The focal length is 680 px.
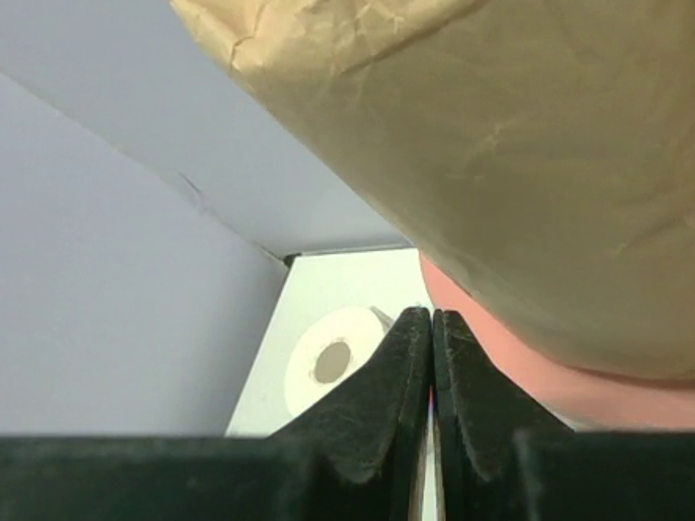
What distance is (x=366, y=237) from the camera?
2.679 feet

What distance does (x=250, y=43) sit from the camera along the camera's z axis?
0.098 metres

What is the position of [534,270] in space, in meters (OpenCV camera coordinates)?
(0.033, 0.002, 0.118)

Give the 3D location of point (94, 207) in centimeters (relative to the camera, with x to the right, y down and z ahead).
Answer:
(-26.9, -5.8, 77.9)

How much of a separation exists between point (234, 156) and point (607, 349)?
2.100 ft

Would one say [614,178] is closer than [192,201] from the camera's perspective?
Yes

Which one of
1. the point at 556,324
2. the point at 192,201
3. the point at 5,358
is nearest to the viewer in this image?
the point at 556,324

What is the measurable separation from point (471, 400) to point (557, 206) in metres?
0.034

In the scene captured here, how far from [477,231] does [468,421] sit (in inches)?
1.50

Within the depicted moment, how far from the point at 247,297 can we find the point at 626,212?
83.4 cm

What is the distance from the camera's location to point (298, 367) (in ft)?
2.026

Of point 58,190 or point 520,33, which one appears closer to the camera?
point 520,33

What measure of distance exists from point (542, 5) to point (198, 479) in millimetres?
67

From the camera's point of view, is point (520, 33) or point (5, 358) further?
point (5, 358)

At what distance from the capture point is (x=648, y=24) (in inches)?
3.14

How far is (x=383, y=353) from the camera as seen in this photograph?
0.113m

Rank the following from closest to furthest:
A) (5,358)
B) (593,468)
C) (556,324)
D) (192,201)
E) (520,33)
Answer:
(593,468) < (520,33) < (556,324) < (5,358) < (192,201)

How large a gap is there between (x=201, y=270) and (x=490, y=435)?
2.669 feet

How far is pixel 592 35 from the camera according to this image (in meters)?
0.080

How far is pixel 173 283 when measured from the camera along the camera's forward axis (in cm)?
84.3

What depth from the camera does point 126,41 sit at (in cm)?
61.7

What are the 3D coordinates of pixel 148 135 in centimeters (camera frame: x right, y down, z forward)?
(-20.9, -13.4, 75.7)

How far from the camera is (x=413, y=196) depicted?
109 millimetres
